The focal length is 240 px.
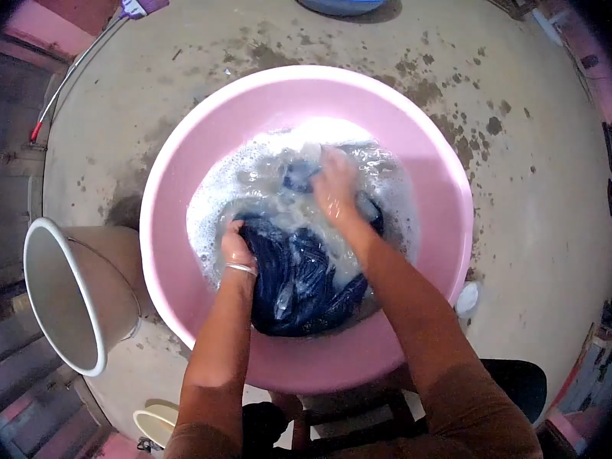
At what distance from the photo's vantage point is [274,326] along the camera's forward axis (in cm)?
42.0

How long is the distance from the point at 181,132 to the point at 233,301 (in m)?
0.28

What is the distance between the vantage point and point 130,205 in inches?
20.89

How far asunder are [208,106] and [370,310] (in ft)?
1.68

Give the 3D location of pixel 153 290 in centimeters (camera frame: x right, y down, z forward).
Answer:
(-26.4, 10.5, 33.6)

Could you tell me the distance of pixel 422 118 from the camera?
318 mm

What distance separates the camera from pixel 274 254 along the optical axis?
1.485ft

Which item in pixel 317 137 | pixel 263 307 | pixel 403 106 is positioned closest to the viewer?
pixel 403 106

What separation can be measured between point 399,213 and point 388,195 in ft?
0.14

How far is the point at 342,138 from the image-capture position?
17.61 inches

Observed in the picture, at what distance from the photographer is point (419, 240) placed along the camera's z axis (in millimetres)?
449

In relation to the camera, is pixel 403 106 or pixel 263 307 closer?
pixel 403 106

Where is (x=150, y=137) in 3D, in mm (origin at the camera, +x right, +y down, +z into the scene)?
(-443, -268, 527)

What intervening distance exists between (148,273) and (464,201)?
54.9 centimetres

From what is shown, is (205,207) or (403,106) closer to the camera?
(403,106)

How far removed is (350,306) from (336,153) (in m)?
0.31

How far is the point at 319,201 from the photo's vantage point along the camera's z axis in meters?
0.42

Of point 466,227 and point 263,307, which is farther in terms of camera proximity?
point 263,307

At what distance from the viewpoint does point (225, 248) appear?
40.6 cm

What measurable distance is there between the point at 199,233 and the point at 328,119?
349 millimetres

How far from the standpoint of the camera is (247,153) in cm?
46.5

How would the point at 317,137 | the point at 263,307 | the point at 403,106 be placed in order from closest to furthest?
the point at 403,106 < the point at 263,307 < the point at 317,137

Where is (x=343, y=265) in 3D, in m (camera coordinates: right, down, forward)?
(0.079, 0.075, 0.484)
